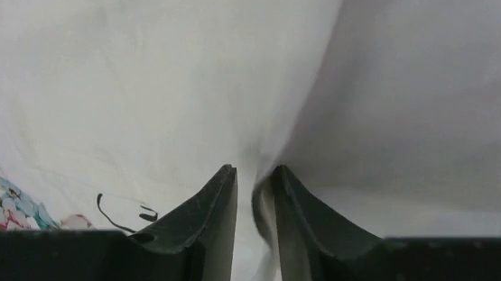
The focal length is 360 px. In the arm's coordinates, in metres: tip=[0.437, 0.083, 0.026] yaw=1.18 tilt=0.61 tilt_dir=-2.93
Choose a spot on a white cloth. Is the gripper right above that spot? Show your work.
White cloth: pixel (264, 259)
Where the gripper would land: (265, 159)
Offset right in the image ≈ -0.002 m
Offset up in the image ≈ -0.061 m
Image right, in the arm's axes = (cos(yaw), sin(yaw)) = (cos(1.18), sin(1.18)) = (0.381, 0.925)
Image up, in the arm's axes = (-sin(yaw), cos(yaw)) = (-0.925, 0.381)
Move = offset right · image right + offset up · image up = -0.002 · (0.381, 0.925) + (-0.061) · (-0.925, 0.381) = (0.056, -0.025) m
Goal = tip + move = (0.437, 0.083) + (0.056, -0.025) = (0.493, 0.058) m
Length of the move = √(0.056² + (-0.025)²) = 0.061 m
Lined up (within 0.02 m)? 0.061 ≥ 0.02, so no
